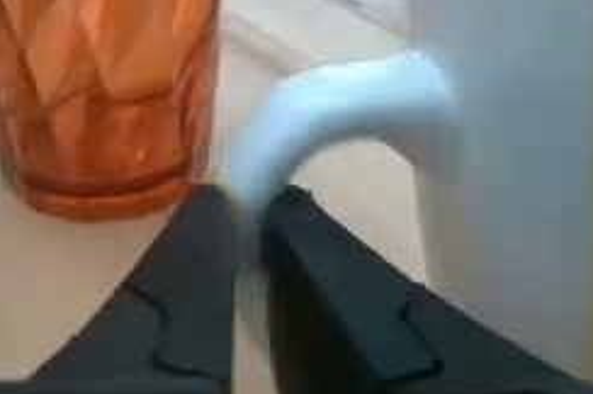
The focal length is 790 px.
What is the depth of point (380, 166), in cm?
24.0
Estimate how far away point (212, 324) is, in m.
0.068
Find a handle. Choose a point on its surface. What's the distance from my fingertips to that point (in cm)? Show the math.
Where the fingertips would meet: at (261, 217), depth ≈ 10.9 cm
Handle: at (326, 127), depth ≈ 10.2 cm
Forward = object depth − fingertip depth = 10.2 − 10.9 = -0.7 cm
Right of the fingertips ≈ 0.8 cm
Down from the fingertips ≈ -1.3 cm
Distance = √(forward² + right² + down²) = √((-0.7)² + 0.8² + (-1.3)²) = 1.7 cm
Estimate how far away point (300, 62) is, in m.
0.304
